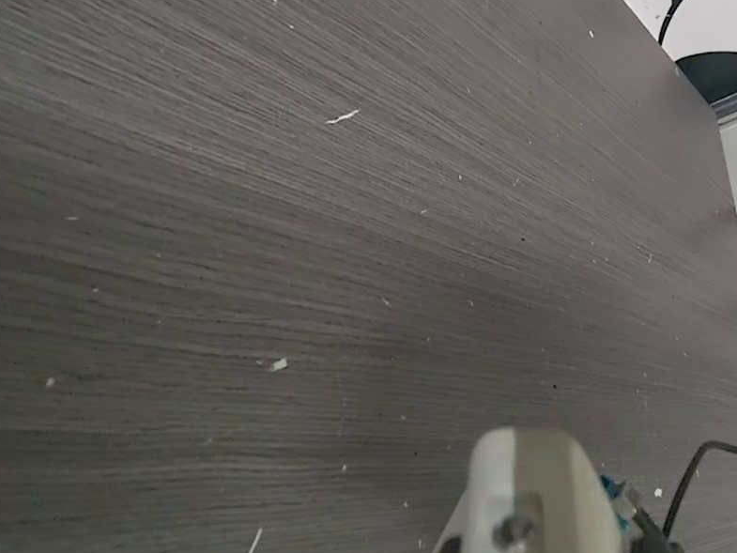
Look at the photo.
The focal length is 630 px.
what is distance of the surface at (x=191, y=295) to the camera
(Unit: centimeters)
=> approximately 24.8 centimeters
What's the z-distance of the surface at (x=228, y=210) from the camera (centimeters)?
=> approximately 26.4 centimeters
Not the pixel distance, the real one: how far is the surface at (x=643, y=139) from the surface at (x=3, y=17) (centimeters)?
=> approximately 54.2 centimeters
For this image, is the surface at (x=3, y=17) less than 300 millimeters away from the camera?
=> yes
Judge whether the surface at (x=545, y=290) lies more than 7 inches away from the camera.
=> yes
